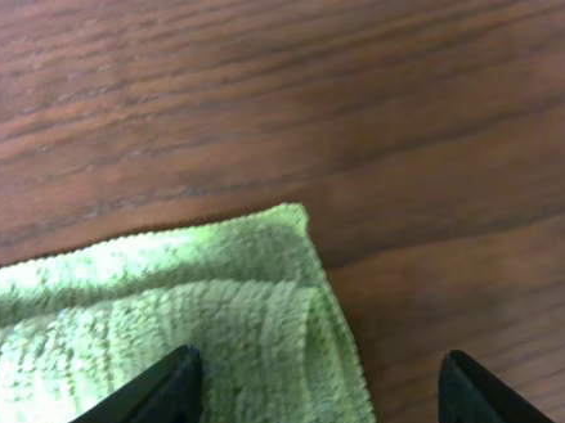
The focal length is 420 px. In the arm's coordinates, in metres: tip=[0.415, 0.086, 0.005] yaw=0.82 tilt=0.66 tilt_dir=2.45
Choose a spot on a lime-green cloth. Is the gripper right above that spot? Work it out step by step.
Lime-green cloth: at (41, 332)
Going straight down, the gripper lands at: (318, 382)
Gap right in the image ≈ -0.062 m
Gap up in the image ≈ 0.011 m
Image right, in the arm's axes = (cos(yaw), sin(yaw)) = (cos(0.82), sin(0.82)) = (0.682, 0.731)
Image up, in the arm's axes = (-sin(yaw), cos(yaw)) = (-0.731, 0.682)
Move = gap right × image right + gap up × image up = -0.062 × (0.682, 0.731) + 0.011 × (-0.731, 0.682) = (-0.050, -0.038) m
Goal = tip + move = (0.415, 0.086) + (-0.050, -0.038) = (0.365, 0.048) m
Distance to move = √((-0.050)² + (-0.038)²) = 0.063 m
Lined up (within 0.02 m)? 0.063 ≥ 0.02, so no
